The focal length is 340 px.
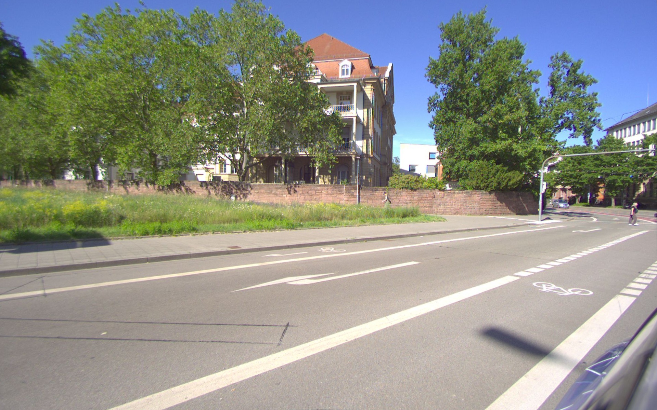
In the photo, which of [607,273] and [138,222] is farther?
[138,222]

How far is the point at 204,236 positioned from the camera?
11.3 m

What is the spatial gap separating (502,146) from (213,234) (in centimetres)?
2755

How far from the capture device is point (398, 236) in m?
14.0

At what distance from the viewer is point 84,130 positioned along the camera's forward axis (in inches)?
1391

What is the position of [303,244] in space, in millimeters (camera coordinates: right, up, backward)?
(-674, -1340, -10976)

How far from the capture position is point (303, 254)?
9.45 m

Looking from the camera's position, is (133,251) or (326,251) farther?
(326,251)

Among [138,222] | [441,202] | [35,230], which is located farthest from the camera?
[441,202]

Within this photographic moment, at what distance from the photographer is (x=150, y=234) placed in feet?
35.3

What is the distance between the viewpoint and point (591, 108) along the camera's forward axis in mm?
31953

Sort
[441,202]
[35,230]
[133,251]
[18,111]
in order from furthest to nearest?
[18,111], [441,202], [35,230], [133,251]

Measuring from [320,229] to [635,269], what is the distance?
32.2 feet

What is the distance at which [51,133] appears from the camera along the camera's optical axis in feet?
109

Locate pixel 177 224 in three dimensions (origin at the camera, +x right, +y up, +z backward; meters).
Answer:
(-5.01, -0.77, -11.56)

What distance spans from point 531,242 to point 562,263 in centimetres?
447

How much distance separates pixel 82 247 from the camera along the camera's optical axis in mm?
8593

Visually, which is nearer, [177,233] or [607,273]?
[607,273]

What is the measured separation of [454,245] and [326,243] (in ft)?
14.3

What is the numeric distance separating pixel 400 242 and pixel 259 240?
16.5 ft

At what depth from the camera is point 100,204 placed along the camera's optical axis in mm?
11874

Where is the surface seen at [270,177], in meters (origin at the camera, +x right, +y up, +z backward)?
(-7.32, 3.07, -46.07)

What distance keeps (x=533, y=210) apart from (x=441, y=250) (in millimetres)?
31996
